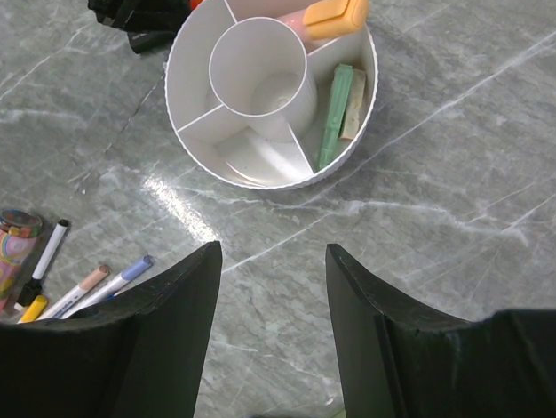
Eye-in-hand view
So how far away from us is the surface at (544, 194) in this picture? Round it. 29 centimetres.
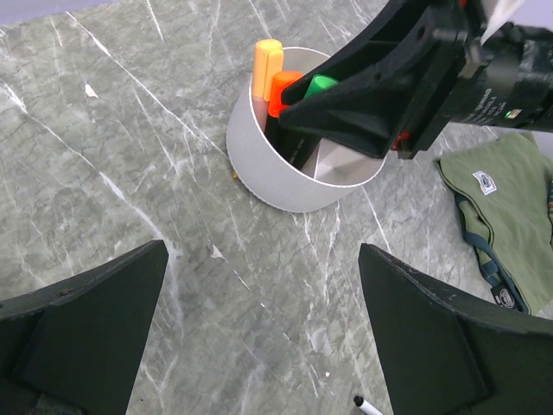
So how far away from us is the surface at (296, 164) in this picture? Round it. 31 centimetres.
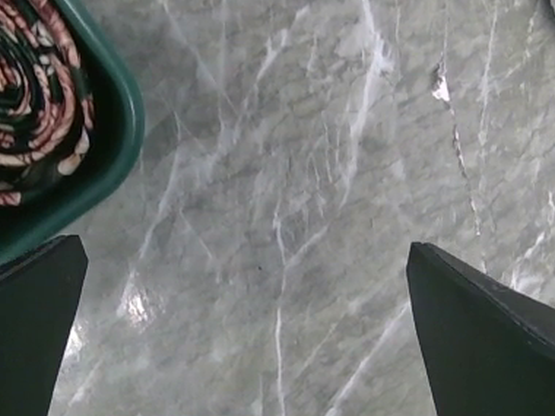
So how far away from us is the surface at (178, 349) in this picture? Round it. 28 centimetres.
